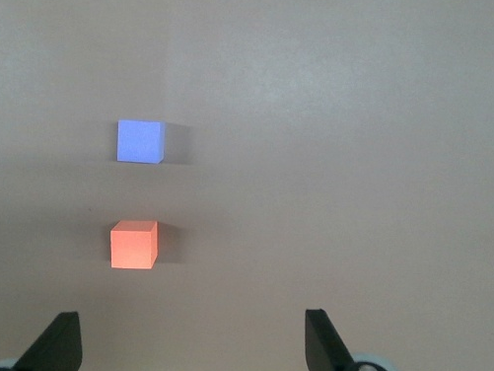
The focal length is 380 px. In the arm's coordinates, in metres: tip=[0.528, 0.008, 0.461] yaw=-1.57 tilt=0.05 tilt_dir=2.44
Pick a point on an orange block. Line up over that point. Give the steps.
Orange block: at (133, 238)
Where the gripper would land: (217, 171)
Offset right in the picture ≈ -0.129 m
Offset up in the picture ≈ -0.094 m
Picture right, in the arm's axes = (cos(yaw), sin(yaw)) = (cos(-1.57), sin(-1.57)) = (0.001, -1.000)
Picture up, in the arm's axes = (-sin(yaw), cos(yaw)) = (1.000, 0.001)
Move = offset right × picture right + offset up × picture up = -0.129 × (0.001, -1.000) + (-0.094) × (1.000, 0.001) = (-0.094, 0.129) m
New position = tip + move = (0.528, 0.008) + (-0.094, 0.129) = (0.434, 0.137) m
Length of the move = √((-0.094)² + 0.129²) = 0.160 m
Lined up already (within 0.02 m)? 0.160 ≥ 0.02, so no
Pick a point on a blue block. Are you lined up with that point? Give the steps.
Blue block: at (140, 137)
Where the gripper would land: (217, 171)
Offset right in the picture ≈ -0.110 m
Offset up in the picture ≈ 0.059 m
Picture right, in the arm's axes = (cos(yaw), sin(yaw)) = (cos(-1.57), sin(-1.57)) = (0.001, -1.000)
Picture up, in the arm's axes = (-sin(yaw), cos(yaw)) = (1.000, 0.001)
Move = offset right × picture right + offset up × picture up = -0.110 × (0.001, -1.000) + 0.059 × (1.000, 0.001) = (0.059, 0.110) m
New position = tip + move = (0.528, 0.008) + (0.059, 0.110) = (0.587, 0.118) m
Length of the move = √(0.059² + 0.110²) = 0.125 m
Lined up (within 0.02 m)? 0.125 ≥ 0.02, so no
